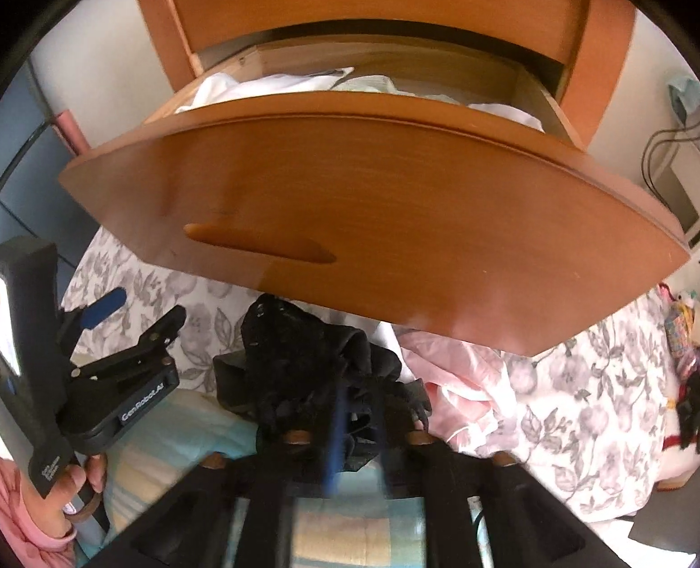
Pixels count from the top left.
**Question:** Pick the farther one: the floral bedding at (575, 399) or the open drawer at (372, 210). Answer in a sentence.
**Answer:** It's the floral bedding.

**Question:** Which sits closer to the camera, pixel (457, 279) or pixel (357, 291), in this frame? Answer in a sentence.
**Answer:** Pixel (457, 279) is closest.

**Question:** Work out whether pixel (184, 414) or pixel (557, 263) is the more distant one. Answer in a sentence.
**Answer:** I'd go with pixel (184, 414).

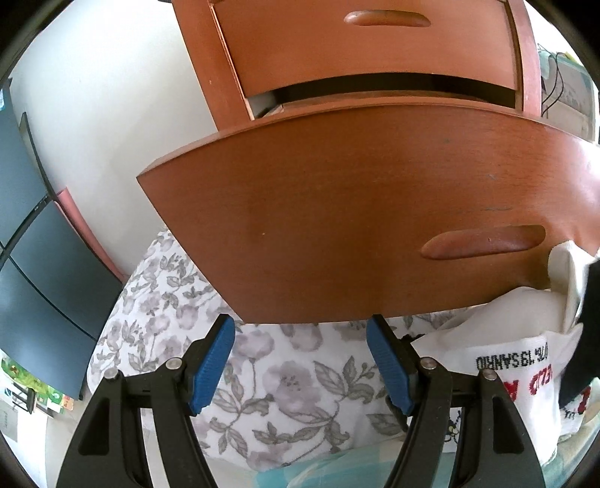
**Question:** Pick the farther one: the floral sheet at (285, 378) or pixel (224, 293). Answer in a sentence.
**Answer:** It's the floral sheet at (285, 378).

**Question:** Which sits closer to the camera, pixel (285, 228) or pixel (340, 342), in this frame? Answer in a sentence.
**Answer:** Pixel (285, 228) is closest.

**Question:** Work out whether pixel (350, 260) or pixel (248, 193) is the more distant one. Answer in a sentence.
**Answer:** I'd go with pixel (350, 260).

